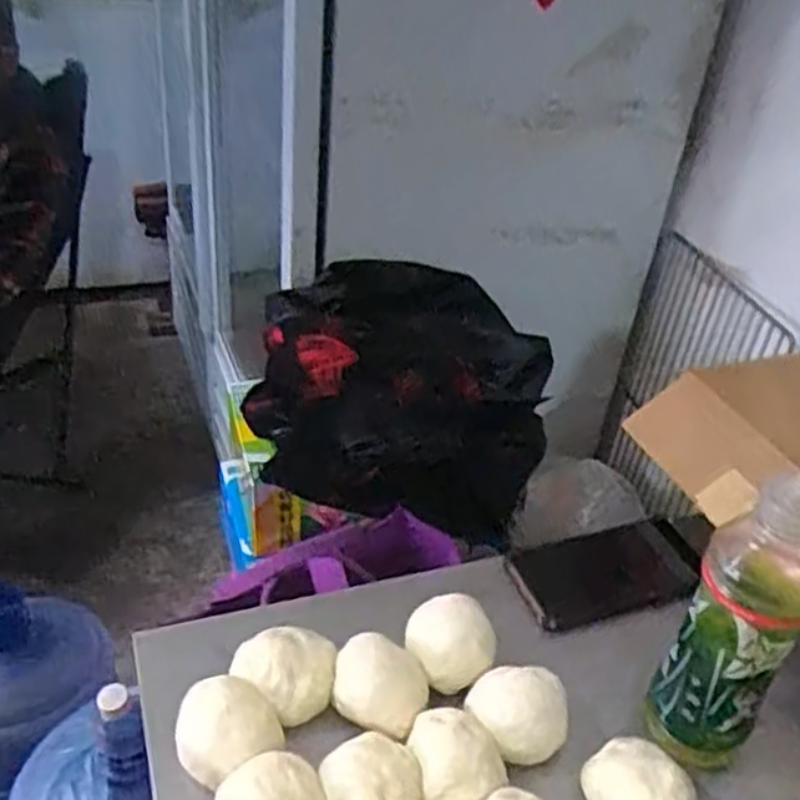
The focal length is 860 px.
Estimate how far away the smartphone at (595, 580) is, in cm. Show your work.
Edges: (510, 578), (712, 528)
Real span parallel to the image plane ~ 17.5 cm
Span in pixels = sqrt((712 - 510)**2 + (578 - 528)**2) = 208 px
Distance from the camera = focal length * real span / span in pixels = 860 * 17.5 / 208 = 72.4 cm
